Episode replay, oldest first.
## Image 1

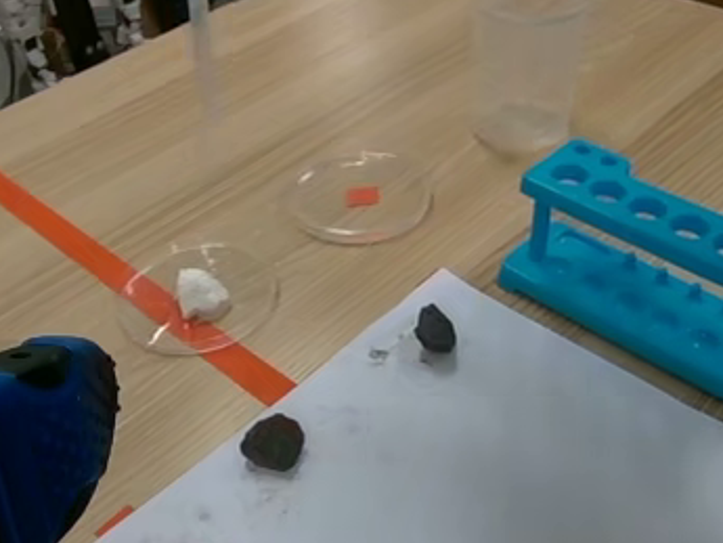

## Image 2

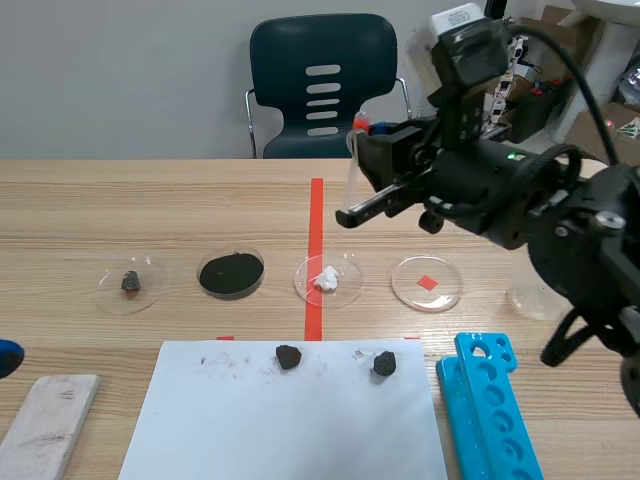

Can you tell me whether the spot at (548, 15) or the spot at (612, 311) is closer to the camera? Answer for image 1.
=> Looks like the spot at (612, 311).
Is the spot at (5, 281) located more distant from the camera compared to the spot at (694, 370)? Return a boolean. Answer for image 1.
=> True
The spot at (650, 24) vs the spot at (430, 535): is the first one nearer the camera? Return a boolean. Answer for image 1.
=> False
